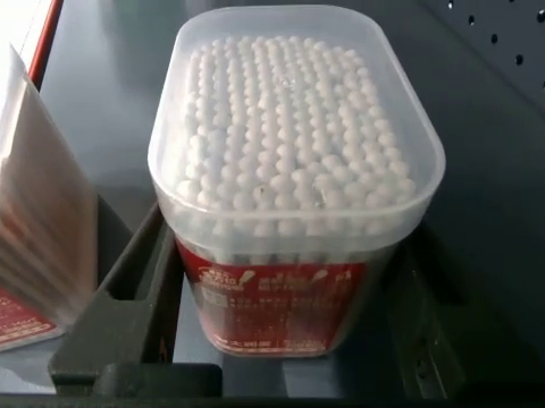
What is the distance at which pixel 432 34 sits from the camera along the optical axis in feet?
0.898

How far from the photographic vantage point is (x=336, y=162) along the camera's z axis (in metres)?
0.081

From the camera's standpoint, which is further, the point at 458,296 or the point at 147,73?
the point at 147,73

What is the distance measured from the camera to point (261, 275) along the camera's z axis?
0.089 metres

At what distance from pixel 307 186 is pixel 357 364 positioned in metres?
0.092

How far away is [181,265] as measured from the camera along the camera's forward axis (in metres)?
0.102

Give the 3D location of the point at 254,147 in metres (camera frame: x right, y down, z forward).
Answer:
(-0.004, -0.013, 0.085)

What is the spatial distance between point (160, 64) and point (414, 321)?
245 millimetres

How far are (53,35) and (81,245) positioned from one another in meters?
0.236

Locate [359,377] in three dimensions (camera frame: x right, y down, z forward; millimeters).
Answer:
(31, 63, 138)

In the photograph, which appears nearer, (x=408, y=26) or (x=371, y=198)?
(x=371, y=198)

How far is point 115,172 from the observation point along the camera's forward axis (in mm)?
199

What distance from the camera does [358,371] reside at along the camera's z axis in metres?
0.139

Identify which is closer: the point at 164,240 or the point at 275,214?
the point at 275,214

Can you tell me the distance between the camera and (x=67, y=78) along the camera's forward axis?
0.256 meters

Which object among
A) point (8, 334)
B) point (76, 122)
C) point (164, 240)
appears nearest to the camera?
point (164, 240)

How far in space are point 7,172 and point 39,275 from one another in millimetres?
39

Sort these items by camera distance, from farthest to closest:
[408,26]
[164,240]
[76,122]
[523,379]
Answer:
1. [408,26]
2. [76,122]
3. [164,240]
4. [523,379]

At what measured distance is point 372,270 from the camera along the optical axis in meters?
0.093

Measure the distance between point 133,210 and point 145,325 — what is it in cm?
12.0

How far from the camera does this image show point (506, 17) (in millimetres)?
231

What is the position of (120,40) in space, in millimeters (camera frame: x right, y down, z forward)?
(-120, -129, 287)

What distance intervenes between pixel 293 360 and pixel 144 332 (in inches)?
3.32
